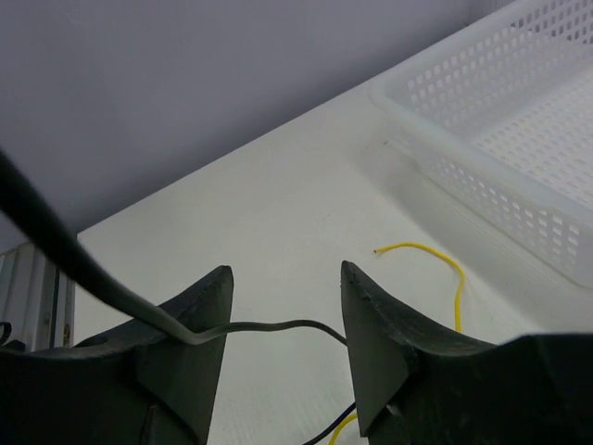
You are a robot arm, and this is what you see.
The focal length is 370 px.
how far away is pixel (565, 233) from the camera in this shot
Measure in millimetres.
204 millimetres.
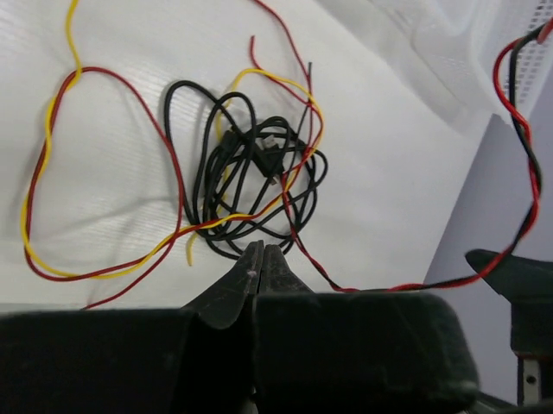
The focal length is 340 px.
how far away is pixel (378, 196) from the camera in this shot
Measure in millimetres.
528 millimetres.
